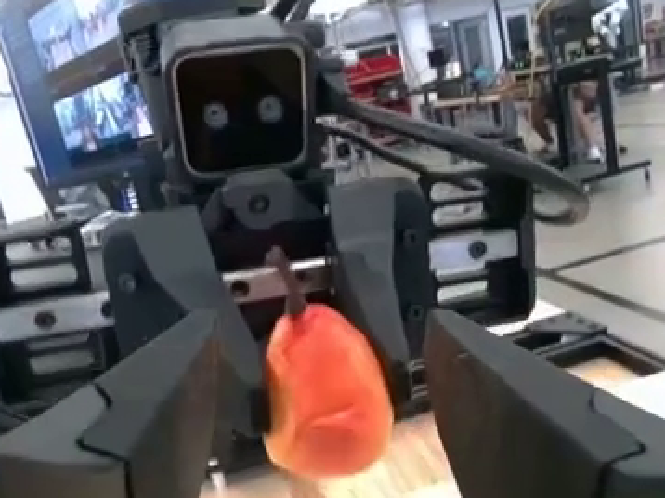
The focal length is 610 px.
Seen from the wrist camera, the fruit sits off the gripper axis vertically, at 0.4 inches down.
